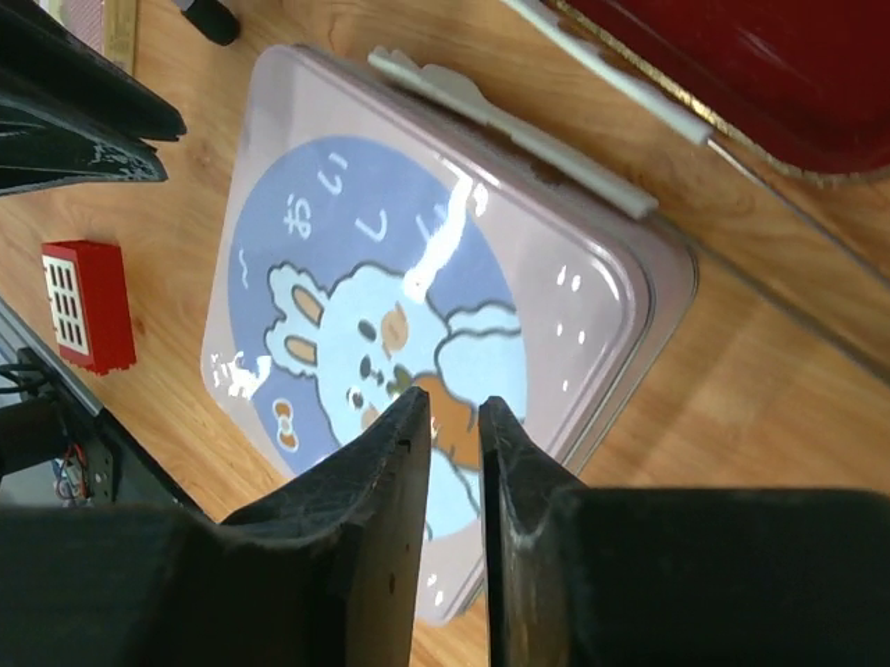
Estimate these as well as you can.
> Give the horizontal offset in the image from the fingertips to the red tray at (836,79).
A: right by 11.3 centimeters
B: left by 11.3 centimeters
A
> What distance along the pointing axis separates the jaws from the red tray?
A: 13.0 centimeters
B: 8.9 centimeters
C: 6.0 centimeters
B
